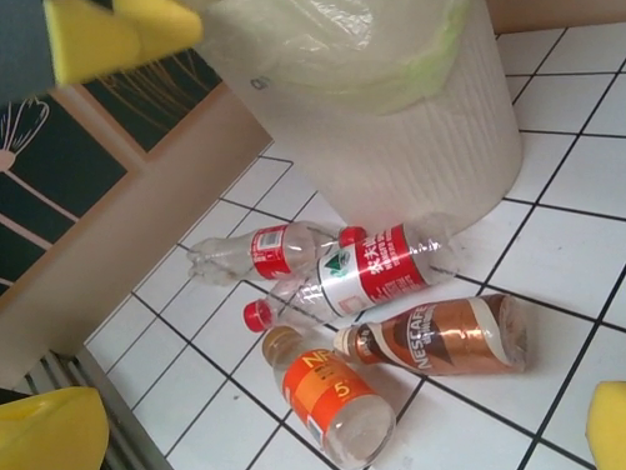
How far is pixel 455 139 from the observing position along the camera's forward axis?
423 millimetres

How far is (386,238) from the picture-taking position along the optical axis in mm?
450

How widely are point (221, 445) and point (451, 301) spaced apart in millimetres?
265

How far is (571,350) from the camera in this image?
14.08 inches

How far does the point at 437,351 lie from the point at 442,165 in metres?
0.168

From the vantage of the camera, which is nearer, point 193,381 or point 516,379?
point 516,379

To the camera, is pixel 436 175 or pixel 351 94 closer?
pixel 351 94

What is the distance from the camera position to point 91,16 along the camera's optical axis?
210mm

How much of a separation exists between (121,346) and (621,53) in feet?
2.367

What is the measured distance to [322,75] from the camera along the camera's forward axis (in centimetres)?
34.8

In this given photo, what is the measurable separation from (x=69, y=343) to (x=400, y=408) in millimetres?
604

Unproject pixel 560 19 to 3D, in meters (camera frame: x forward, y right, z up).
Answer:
(0.629, 0.326, 0.284)

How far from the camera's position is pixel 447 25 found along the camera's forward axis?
0.343 meters

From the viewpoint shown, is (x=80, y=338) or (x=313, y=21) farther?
(x=80, y=338)

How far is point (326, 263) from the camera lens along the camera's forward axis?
0.469 meters

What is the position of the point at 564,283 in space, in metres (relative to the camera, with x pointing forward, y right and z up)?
(0.396, 0.207, -0.040)

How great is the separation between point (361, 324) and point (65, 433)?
372mm

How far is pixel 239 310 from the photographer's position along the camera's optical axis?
0.598 metres

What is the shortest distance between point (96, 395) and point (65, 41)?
170 mm

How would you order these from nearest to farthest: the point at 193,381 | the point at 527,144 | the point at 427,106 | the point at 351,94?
the point at 351,94
the point at 427,106
the point at 527,144
the point at 193,381

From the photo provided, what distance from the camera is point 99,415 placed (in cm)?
9.4

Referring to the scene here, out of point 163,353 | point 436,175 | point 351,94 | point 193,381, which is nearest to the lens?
point 351,94

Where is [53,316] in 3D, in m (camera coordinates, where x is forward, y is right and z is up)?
(0.775, -0.400, -0.126)
